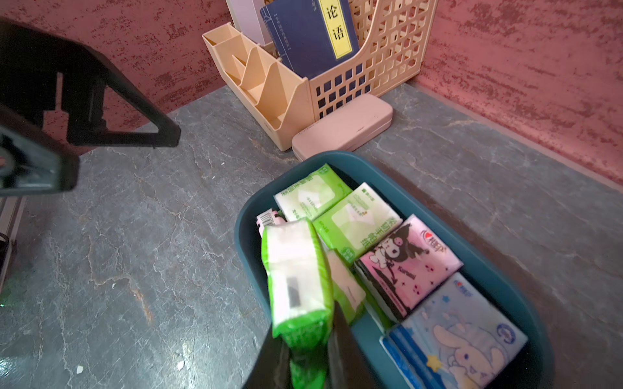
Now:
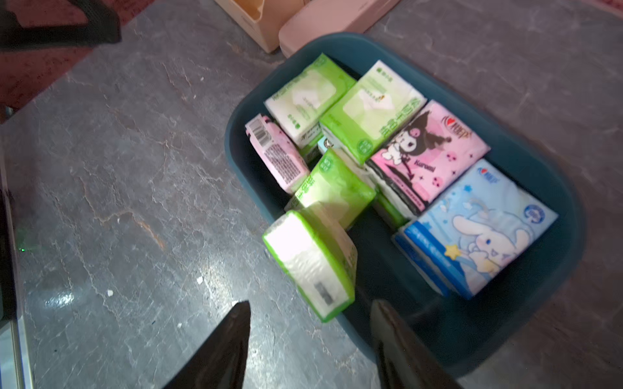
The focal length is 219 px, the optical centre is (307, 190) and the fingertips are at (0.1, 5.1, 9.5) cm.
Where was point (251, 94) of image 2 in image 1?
[264, 188]
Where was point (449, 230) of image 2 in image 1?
[430, 339]
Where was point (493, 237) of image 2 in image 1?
[470, 353]
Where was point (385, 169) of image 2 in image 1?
[372, 271]
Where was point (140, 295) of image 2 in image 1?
[112, 376]
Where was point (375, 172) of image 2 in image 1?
[363, 273]
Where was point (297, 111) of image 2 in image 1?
[301, 208]
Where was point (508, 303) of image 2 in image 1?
out of view
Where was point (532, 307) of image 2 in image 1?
out of view
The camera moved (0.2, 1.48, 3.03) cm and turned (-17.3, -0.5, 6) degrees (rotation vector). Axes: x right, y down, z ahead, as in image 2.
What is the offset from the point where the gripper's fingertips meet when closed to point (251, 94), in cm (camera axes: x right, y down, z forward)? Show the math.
Match in image 1: (264, 188)
Lens distortion: small, but non-square pixels can throw off triangulation
Estimated depth: about 20.6 cm
Right of the camera: about -5.3 cm
Down from the camera: about -8.4 cm
From the fingertips = (right, down, depth) - fingertips = (-5.3, -8.4, 20.6) - (0.1, 5.1, 9.5) = (-5.4, -13.5, 11.1) cm
Would the fingertips close on that exact spot? no
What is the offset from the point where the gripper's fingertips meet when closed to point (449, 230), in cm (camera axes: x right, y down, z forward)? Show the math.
Match in image 1: (430, 339)
Lens distortion: small
With the camera's turn undone = (430, 339) rotated by (17.3, 0.5, -6) degrees = (426, 246)
Parallax in x = 426 - 449 = -23 px
Pixels from centre = 426 - 307 = 119 px
Depth = (focal length * move right - pixels from centre * move ahead) / parallax = (219 * 0.2 - 119 * 3.03) / (-23) = (43.8 - 360.57) / (-23) = -316.77 / (-23) = 13.8 cm
Right of the camera = (x - centre x) * depth / focal length = (449 - 307) * 13.8 / 219 = 8.9 cm
Down from the camera = (y - centre y) * depth / focal length = (230 - 190) * 13.8 / 219 = 2.5 cm
From the fingertips = (right, down, depth) - fingertips = (8.9, 2.5, 13.8) - (0.1, 5.1, 9.5) = (8.8, -2.6, 4.3) cm
Would the fingertips close on that exact spot? no
